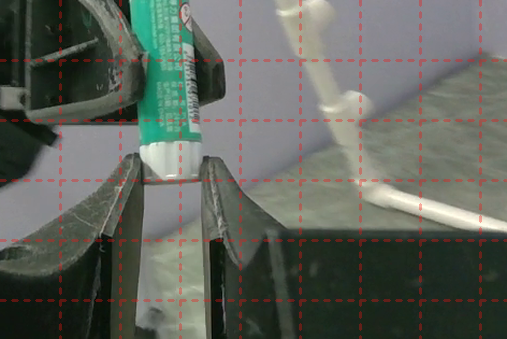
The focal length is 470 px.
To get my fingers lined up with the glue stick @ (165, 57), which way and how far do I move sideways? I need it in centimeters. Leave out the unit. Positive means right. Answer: -0.3
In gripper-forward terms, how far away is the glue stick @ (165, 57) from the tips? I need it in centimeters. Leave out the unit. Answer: 2.0
